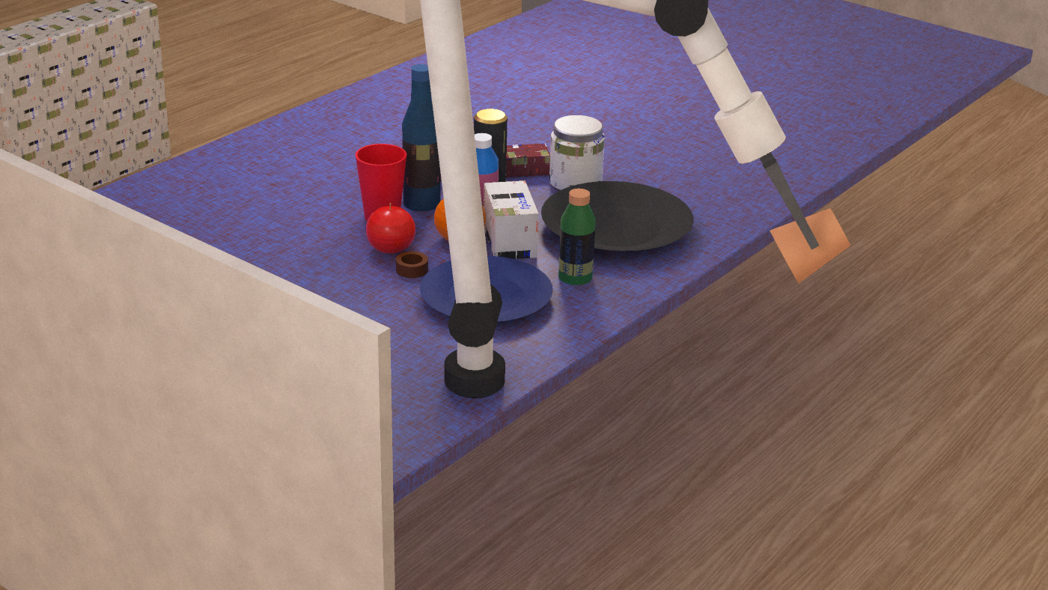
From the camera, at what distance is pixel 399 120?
281.9cm

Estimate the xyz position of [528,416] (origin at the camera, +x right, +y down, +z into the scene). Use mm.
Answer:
(10, 238, 3103)

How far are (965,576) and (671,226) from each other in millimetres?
828

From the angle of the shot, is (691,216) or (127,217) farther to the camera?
(691,216)

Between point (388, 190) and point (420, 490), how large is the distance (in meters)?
0.685

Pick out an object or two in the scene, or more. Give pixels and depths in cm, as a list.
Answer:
- cup [801,248]: 190.0 cm
- bottle [421,146]: 246.1 cm

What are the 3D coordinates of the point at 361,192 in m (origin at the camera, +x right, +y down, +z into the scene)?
(-0.253, -0.159, 2.466)

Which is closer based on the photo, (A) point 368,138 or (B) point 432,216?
(B) point 432,216

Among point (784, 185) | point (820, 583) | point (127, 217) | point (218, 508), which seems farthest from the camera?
point (820, 583)

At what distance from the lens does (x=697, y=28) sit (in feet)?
5.989

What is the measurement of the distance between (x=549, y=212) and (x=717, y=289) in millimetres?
1150

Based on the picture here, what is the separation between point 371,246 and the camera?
241.2cm

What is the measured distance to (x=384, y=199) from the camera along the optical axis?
2447 mm

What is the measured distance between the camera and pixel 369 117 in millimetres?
2827

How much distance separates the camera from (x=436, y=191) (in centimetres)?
251.5

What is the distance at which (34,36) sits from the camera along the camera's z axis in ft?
12.002

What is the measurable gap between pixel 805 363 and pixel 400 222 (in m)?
1.240

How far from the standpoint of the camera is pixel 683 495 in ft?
9.508
